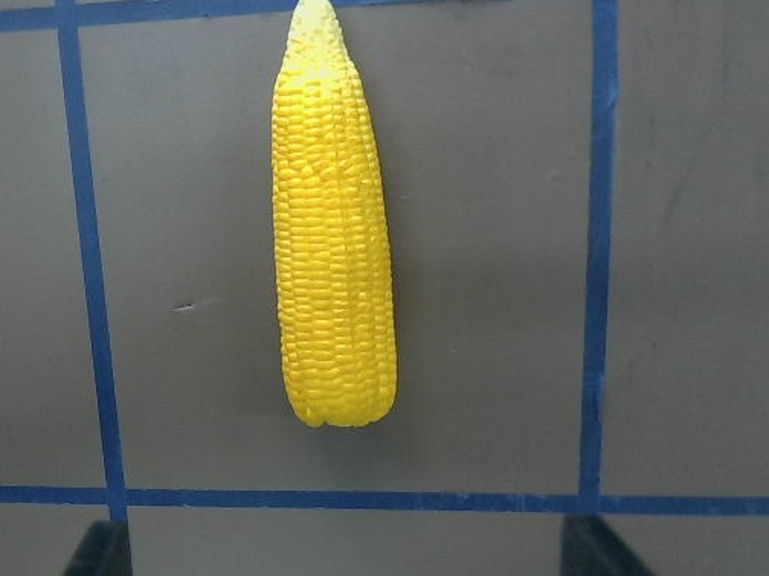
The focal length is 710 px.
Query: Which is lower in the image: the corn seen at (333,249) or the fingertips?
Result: The fingertips are lower in the image.
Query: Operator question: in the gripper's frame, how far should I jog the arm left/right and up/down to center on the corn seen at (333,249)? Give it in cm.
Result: Go 0.7 centimetres to the right and 5.7 centimetres up.
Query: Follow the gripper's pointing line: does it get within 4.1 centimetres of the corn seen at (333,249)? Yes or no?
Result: no
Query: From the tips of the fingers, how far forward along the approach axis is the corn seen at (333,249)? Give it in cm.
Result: Close to 13.3 centimetres.
